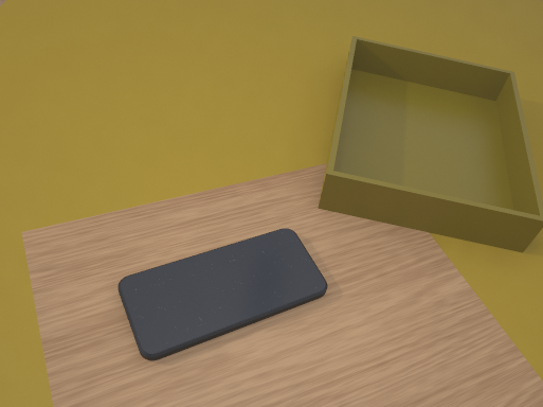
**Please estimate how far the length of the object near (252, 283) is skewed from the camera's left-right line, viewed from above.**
Approx. 25 deg.

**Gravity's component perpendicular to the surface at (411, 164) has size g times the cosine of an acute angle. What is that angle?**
Approx. 0 deg.

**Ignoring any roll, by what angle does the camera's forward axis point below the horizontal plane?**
Approx. 47 deg.

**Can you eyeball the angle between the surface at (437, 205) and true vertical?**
Approx. 0 deg.

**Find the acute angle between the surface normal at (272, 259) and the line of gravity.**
Approx. 0 deg.

